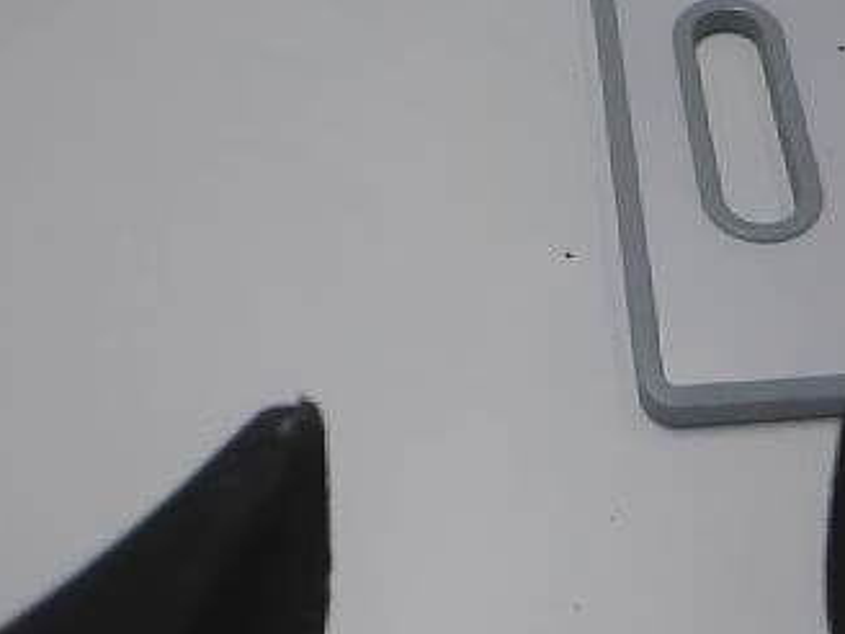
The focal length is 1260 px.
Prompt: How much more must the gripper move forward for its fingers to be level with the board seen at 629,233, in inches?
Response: 10.8 inches.

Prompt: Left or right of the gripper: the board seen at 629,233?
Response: Right.

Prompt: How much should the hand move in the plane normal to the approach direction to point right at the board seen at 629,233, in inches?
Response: 0.8 inches right, 3.6 inches down.

